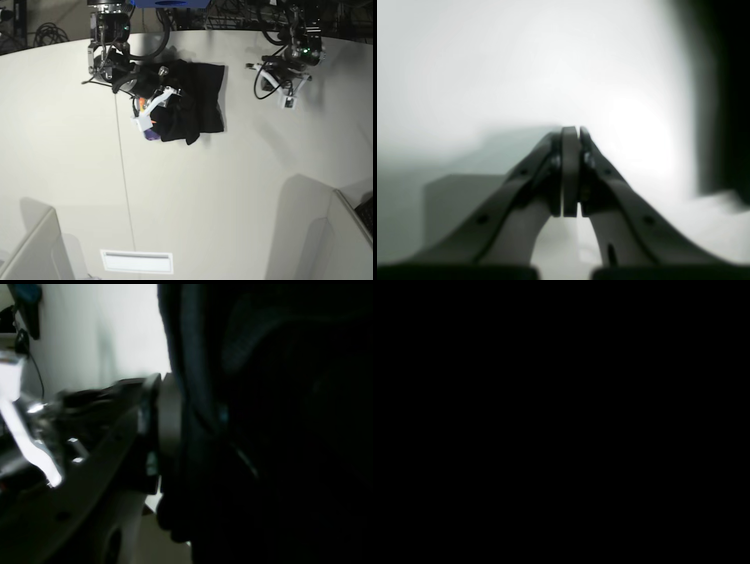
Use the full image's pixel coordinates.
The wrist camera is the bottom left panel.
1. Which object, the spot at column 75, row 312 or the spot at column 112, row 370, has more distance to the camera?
the spot at column 75, row 312
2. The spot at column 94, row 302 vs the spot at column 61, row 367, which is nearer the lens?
the spot at column 94, row 302
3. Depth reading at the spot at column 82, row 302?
0.432m
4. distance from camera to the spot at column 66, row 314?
0.505m
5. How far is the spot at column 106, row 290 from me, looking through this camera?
0.353m
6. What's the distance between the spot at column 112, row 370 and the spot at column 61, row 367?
0.265m
